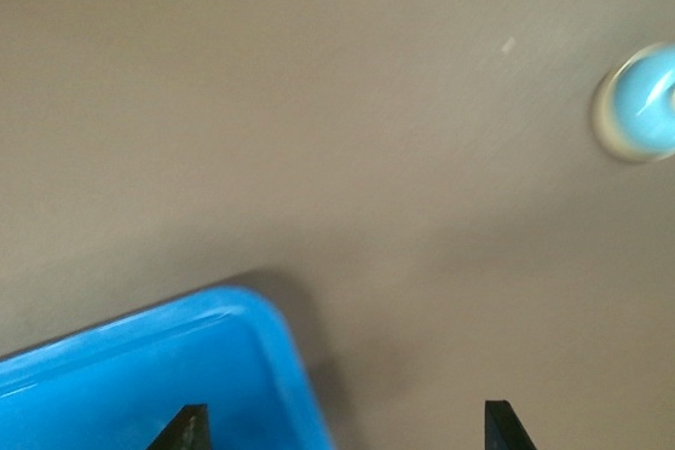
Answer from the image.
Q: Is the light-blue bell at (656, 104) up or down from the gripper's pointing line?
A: up
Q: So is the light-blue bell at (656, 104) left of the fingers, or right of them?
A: right
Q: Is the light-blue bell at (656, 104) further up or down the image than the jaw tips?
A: up
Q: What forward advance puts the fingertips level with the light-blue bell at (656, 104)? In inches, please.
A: 4.2 inches
